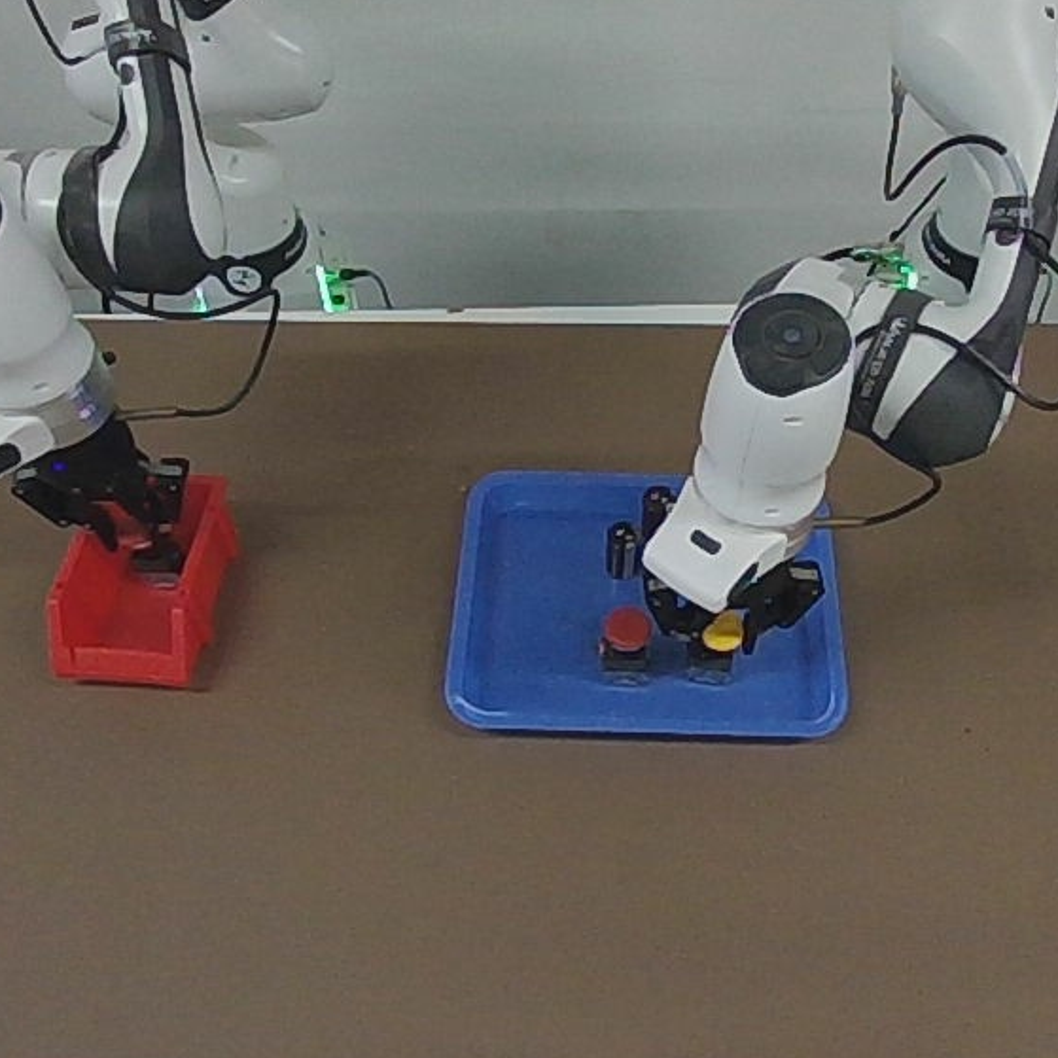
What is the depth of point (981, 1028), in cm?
83.5
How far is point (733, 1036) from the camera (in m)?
0.83
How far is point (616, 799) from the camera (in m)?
0.93
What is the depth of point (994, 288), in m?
0.73
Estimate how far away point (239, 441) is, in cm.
113.8
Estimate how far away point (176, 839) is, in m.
0.91
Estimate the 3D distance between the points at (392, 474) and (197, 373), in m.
0.25
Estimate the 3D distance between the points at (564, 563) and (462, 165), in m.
0.99
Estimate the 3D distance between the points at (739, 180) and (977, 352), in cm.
124.2
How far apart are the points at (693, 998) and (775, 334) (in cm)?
48.5
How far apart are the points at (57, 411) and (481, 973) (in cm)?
50.0
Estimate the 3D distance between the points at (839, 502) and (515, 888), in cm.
47.0
